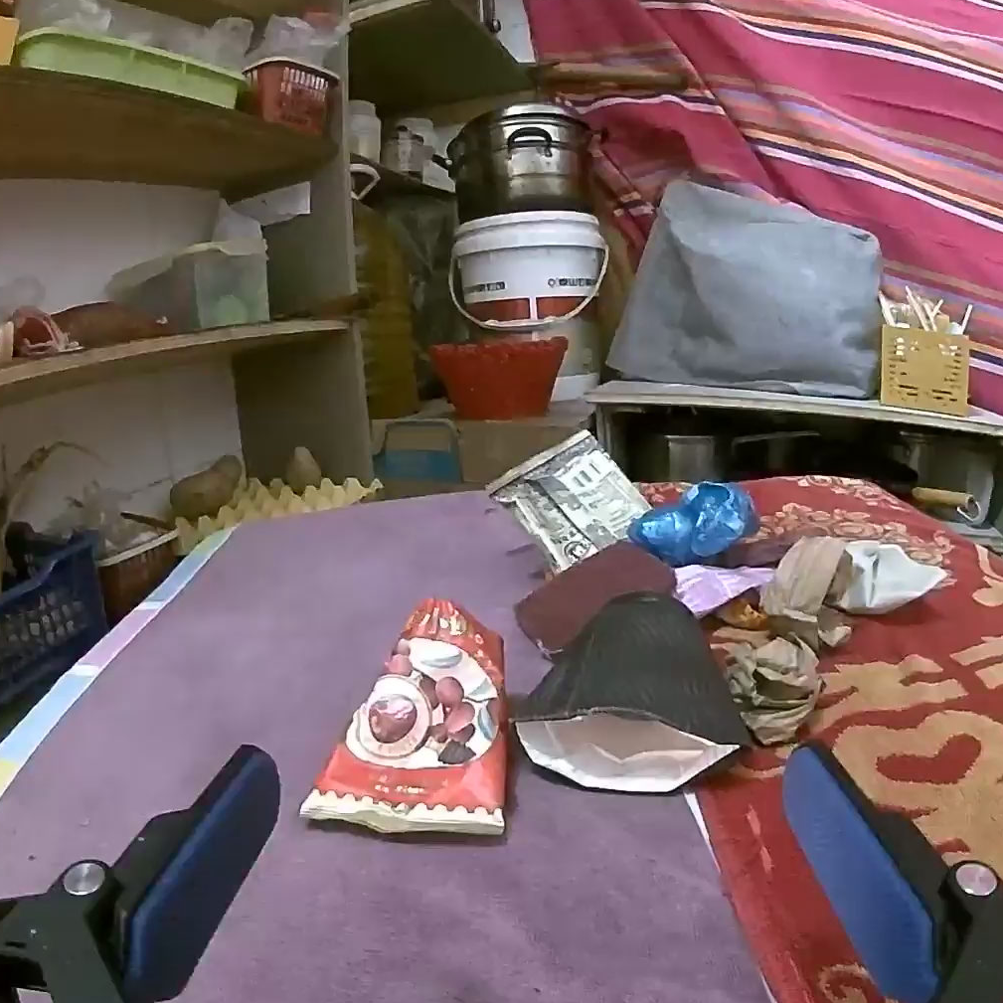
purple cloth (x, y): (429,941)
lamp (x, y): Can't see any lamp
depth of the white bucket at (529,275): 1023 mm
the black pouch distance to camera: 227 mm
lens-to-printed packet at (564,504) distance: 401 mm
